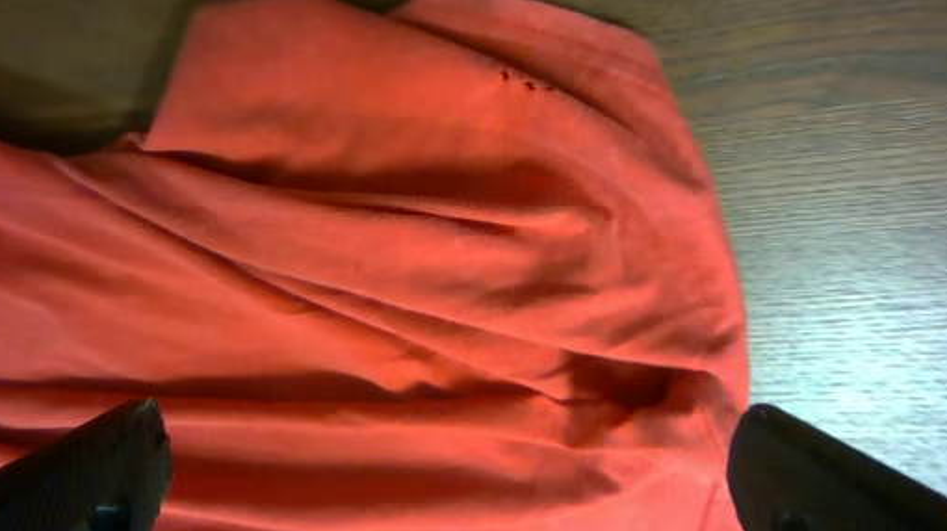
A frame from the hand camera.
What's the approach distance from the fingertips to the whole T-shirt at column 390, row 260? Answer: Approximately 12.6 centimeters.
Which direction and how far sideways to align the fingertips with the whole T-shirt at column 390, row 260? Answer: Best guess: 2.3 centimeters left.
